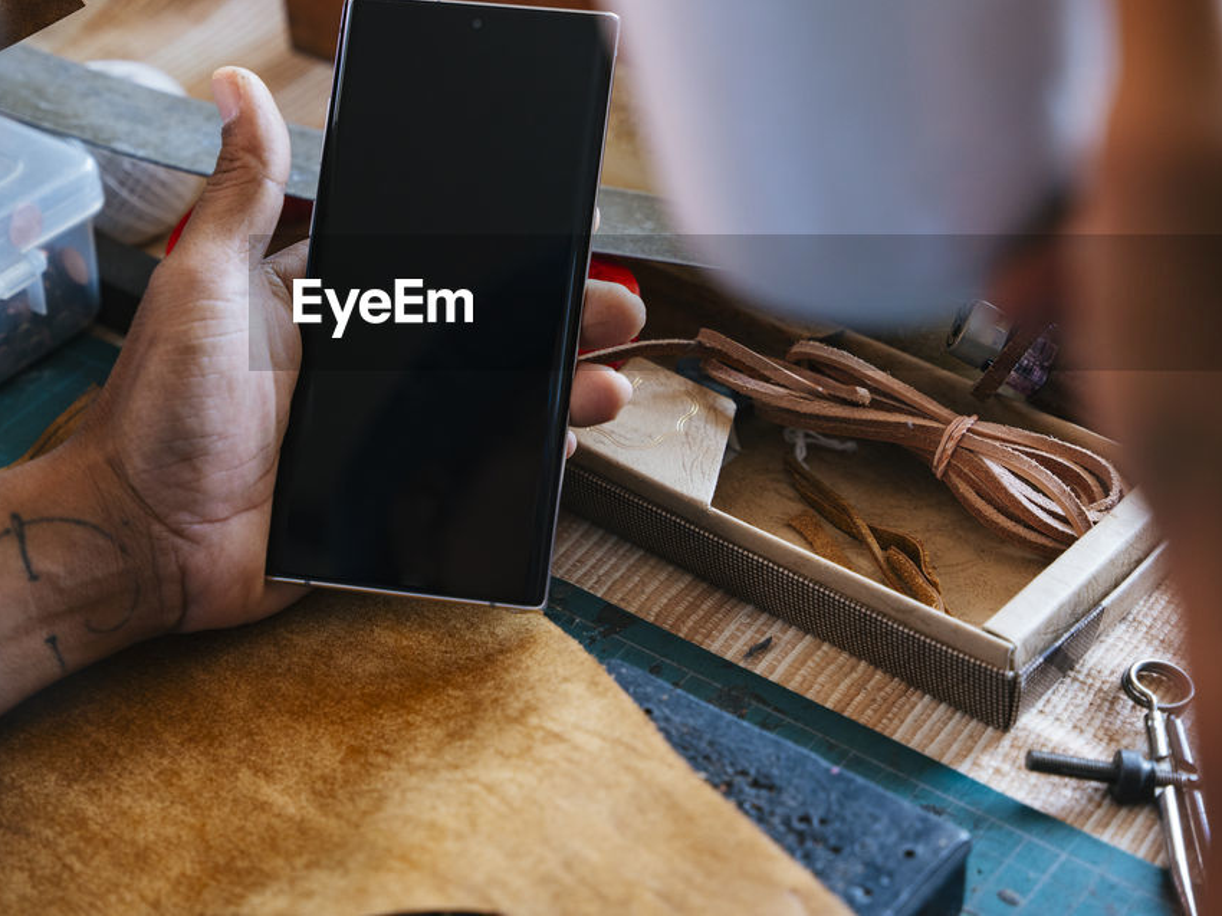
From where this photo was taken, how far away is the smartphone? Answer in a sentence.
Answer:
The image puts the smartphone at a depth of 64.5 centimeters.
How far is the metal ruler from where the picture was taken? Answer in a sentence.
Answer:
Along the camera's viewing axis, the metal ruler is 77.9 centimeters out.
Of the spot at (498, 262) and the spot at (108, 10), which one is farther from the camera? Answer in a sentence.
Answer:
Looking at the spot at (108, 10) and the spot at (498, 262), the one further back is the spot at (108, 10).
